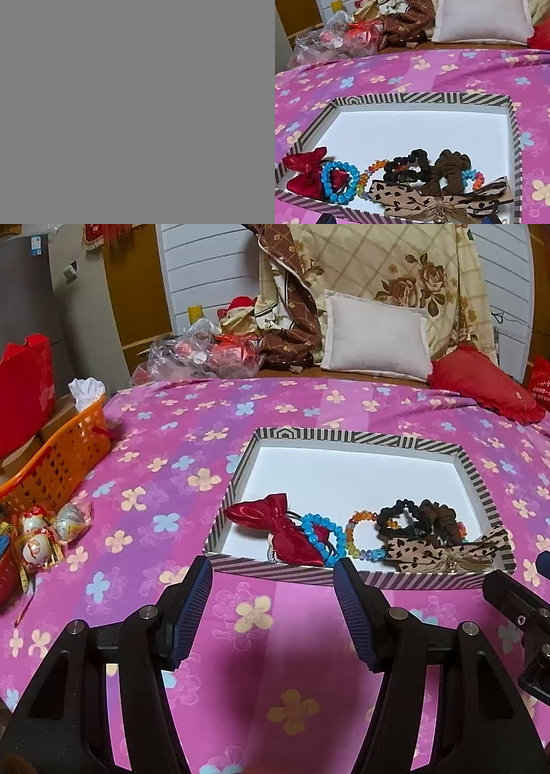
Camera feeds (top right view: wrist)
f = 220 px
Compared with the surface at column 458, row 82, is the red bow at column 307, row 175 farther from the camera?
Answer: Nope.
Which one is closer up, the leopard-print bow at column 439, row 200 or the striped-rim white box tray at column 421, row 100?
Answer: The leopard-print bow.
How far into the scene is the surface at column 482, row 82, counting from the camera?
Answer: Approximately 45.5 cm.
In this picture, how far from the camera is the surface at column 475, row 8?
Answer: Approximately 81.0 cm.
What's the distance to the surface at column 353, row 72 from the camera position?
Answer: Approximately 65.0 cm.
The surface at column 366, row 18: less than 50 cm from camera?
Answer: Nope.
